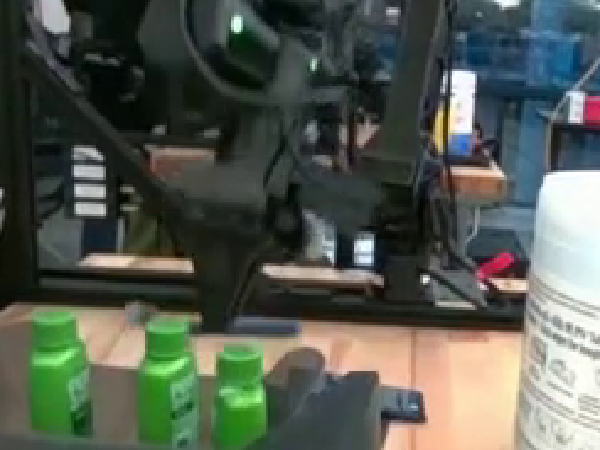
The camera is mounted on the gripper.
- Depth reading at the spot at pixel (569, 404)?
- 25.5 cm.
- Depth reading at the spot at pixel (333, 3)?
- 55.4 cm.
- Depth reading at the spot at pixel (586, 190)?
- 26.9 cm.
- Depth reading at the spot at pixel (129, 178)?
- 77.3 cm.
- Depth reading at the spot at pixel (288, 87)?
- 54.2 cm.
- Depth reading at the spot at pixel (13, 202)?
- 78.9 cm.
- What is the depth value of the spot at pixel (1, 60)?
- It's roughly 75.8 cm from the lens.
